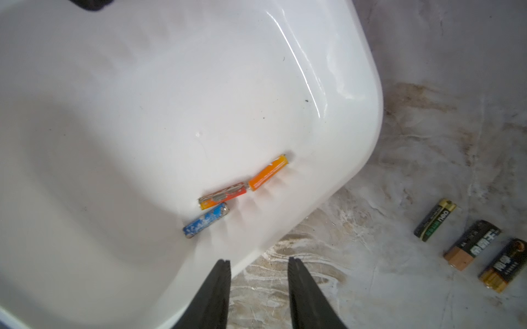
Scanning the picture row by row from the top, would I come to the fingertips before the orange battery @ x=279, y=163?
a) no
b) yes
a
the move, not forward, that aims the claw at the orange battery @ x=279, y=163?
1.7 centimeters to the right, 0.7 centimeters up
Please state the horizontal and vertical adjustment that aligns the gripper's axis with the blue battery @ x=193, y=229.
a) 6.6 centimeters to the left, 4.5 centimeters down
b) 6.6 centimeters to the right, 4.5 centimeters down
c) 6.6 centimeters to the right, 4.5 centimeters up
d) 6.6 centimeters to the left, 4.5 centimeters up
a
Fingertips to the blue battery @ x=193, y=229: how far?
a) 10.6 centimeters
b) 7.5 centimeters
a
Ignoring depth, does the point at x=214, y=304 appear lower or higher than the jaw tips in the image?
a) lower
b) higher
a
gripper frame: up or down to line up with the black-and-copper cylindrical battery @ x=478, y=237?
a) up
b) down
b
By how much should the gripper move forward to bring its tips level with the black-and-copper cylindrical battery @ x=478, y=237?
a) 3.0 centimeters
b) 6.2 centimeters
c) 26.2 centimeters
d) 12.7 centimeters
b
